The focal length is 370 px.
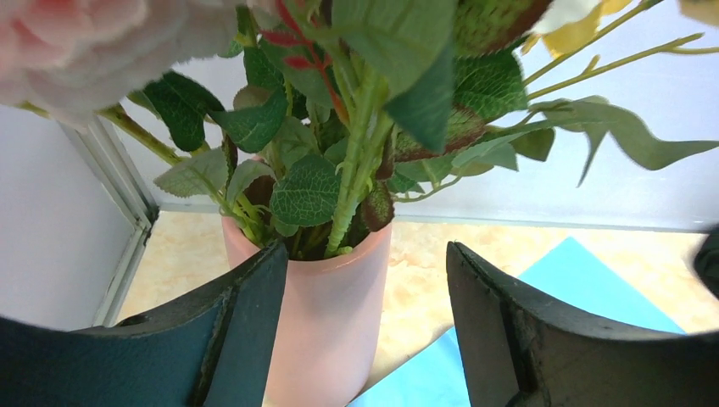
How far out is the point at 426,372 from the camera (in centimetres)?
39.1

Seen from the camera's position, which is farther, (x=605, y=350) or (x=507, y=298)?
(x=507, y=298)

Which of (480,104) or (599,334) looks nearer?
(599,334)

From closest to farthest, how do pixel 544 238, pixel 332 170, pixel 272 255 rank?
pixel 272 255, pixel 332 170, pixel 544 238

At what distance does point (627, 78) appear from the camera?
0.382m

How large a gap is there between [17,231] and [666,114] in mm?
682

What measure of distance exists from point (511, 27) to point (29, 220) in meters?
0.443

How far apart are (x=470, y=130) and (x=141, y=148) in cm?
46.0

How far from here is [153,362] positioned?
0.057 metres

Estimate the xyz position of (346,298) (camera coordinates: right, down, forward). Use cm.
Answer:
(-1.0, 5.0, 19.4)

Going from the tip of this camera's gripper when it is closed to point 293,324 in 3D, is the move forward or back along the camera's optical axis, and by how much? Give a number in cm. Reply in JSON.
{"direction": "forward", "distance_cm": 5.2}

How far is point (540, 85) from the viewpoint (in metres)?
0.386

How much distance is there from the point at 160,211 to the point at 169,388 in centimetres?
51.2

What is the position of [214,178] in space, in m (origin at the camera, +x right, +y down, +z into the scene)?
(-0.051, -0.008, 0.124)

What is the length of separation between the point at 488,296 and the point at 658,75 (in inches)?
16.76

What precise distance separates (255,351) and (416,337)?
0.347 metres

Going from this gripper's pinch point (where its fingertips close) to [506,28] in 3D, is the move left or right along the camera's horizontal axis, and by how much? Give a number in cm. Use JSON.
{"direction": "right", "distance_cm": 2.7}

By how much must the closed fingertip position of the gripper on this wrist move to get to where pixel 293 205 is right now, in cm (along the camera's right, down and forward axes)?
(-3.0, -1.8, 0.4)

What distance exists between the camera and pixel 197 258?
1.516ft

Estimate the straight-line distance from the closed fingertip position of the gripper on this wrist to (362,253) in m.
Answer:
0.025

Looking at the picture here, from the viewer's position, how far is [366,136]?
10.5cm

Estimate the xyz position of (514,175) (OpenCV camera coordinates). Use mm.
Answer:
(199, -38, 490)

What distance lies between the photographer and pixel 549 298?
90 mm

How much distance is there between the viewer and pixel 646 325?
0.457 m

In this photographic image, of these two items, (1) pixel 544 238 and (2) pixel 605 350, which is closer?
(2) pixel 605 350

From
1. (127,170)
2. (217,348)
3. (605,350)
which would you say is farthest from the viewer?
(127,170)

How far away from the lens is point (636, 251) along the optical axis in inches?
20.88
